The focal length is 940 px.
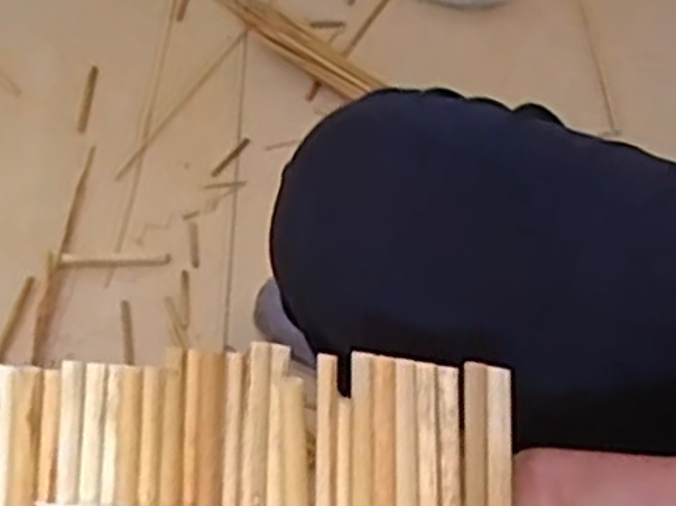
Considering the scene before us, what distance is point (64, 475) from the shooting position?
0.27 metres

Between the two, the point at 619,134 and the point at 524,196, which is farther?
the point at 619,134

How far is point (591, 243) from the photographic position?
0.31 m

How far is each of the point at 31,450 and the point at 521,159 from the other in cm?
17.6

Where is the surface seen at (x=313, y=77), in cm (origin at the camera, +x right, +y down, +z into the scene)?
(-1.9, -15.2, 81.9)

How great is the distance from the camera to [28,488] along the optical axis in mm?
273

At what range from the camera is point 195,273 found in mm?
803

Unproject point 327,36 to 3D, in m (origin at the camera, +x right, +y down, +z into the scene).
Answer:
(-0.008, -0.197, 0.860)

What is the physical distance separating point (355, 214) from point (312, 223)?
15mm

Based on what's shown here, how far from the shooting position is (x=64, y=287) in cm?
80.8

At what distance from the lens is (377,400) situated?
0.881 ft

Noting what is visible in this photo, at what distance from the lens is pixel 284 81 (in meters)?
0.83

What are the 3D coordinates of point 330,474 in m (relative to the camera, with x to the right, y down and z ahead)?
(-0.001, 0.062, 0.268)

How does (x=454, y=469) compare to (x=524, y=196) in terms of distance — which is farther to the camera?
(x=524, y=196)

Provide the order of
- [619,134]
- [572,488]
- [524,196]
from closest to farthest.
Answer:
[572,488]
[524,196]
[619,134]

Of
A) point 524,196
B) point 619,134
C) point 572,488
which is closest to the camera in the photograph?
point 572,488

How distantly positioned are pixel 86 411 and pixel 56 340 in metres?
0.54

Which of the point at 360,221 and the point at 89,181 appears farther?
the point at 89,181

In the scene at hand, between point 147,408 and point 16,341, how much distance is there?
0.55 metres

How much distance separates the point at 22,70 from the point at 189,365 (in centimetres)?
66.7

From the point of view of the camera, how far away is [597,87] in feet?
2.71

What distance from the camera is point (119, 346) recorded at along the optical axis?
2.583 feet

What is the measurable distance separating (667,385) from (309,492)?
12.4cm
